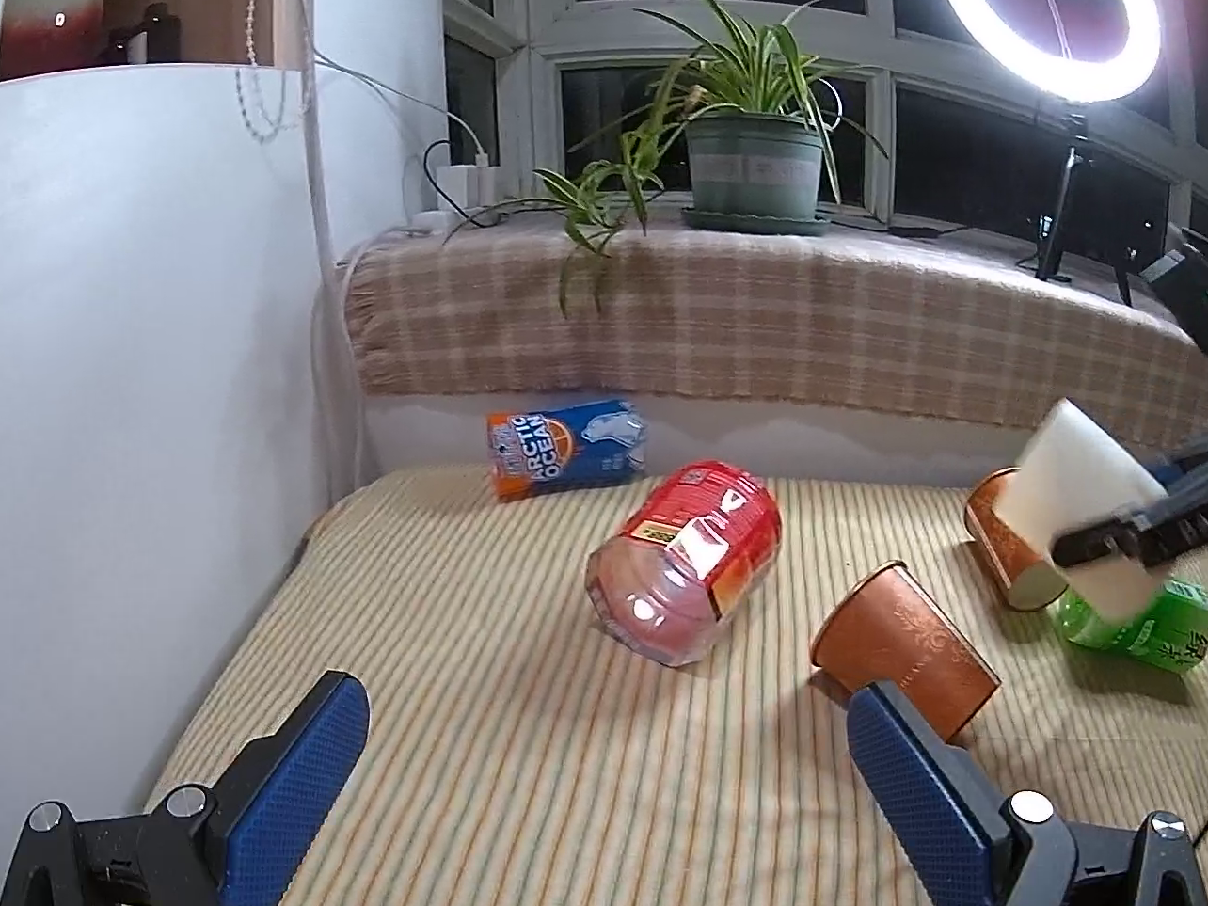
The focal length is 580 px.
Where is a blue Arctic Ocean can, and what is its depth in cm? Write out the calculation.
Location: (565, 453)
Endpoints: (489, 459), (645, 436)
Span in pixels = √((645 - 489)² + (459 - 436)²) = 158 px
Physical span ≈ 12.0 cm
Depth = focal length × physical span / span in pixels = 580 × 12.0 / 158 = 44.1 cm
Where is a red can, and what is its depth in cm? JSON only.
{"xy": [690, 562], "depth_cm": 26.4}
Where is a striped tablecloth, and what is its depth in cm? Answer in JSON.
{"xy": [555, 862], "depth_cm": 20.8}
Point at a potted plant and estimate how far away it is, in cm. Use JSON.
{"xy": [752, 157], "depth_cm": 42.6}
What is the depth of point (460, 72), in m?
0.721
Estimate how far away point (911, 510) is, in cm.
41.8
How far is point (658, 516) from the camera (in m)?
0.289
